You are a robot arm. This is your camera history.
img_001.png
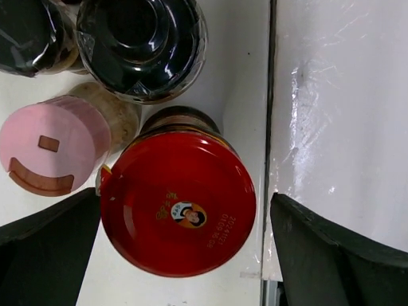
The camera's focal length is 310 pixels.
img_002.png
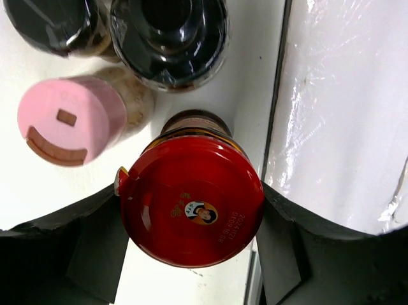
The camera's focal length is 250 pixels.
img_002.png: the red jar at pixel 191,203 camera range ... 11 cm
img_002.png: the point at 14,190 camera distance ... 25 cm
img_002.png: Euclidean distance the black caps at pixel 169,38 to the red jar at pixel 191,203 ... 7 cm
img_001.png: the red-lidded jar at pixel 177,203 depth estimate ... 13 cm
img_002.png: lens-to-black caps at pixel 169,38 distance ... 11 cm
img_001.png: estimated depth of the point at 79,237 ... 12 cm
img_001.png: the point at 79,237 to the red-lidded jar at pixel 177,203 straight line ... 4 cm
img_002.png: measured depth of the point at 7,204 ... 25 cm
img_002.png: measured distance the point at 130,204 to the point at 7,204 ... 22 cm
